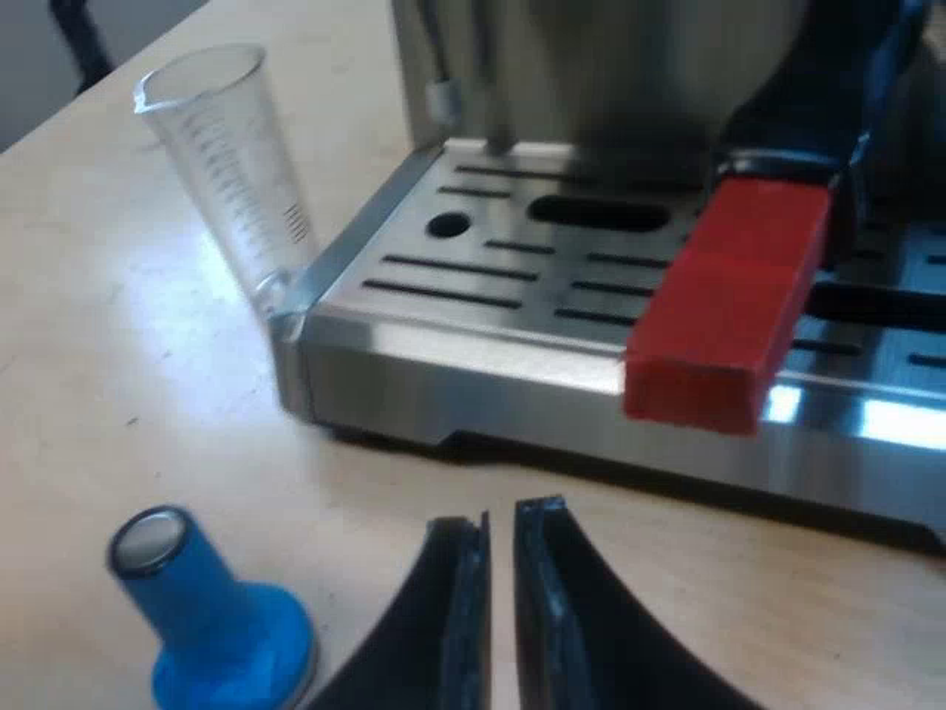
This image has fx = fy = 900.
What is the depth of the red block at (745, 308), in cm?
13.9
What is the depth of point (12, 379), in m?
0.438
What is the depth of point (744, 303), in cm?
13.9
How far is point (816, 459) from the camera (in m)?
0.261
